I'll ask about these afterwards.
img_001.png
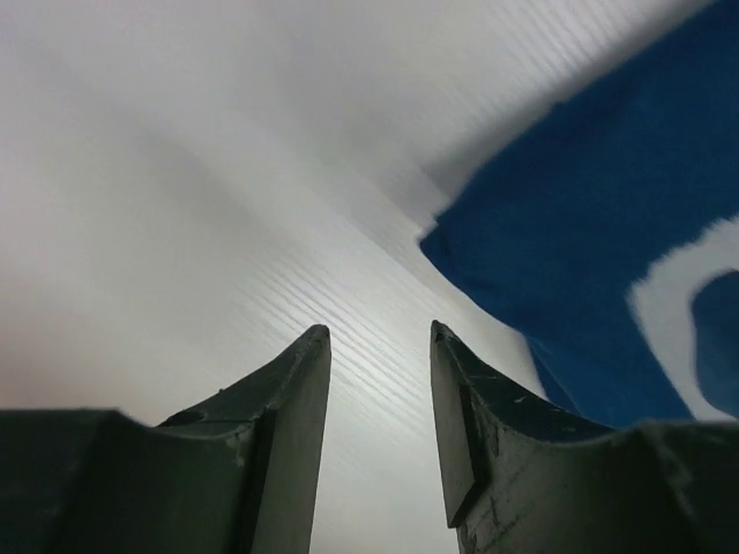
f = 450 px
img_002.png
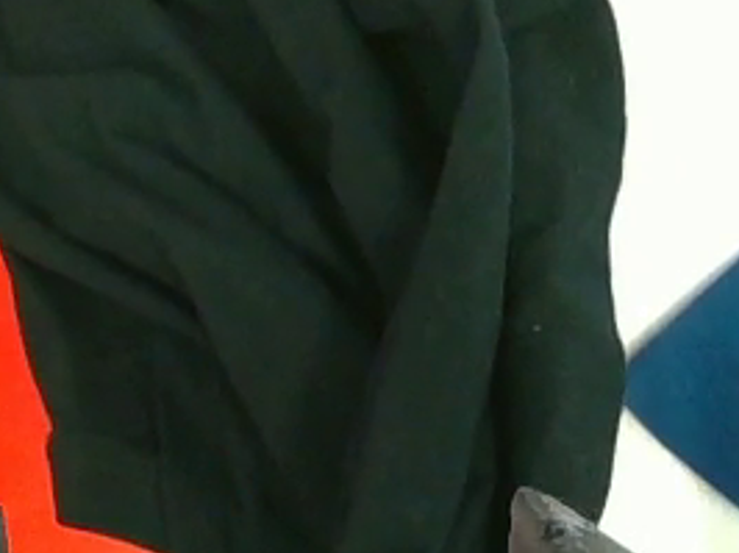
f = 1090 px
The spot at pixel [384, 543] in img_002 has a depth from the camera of 28.6cm.
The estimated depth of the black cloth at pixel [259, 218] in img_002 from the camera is 32.8cm.
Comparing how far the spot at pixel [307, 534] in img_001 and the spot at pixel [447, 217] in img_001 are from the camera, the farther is the spot at pixel [447, 217] in img_001.
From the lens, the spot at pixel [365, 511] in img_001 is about 27.3cm away.
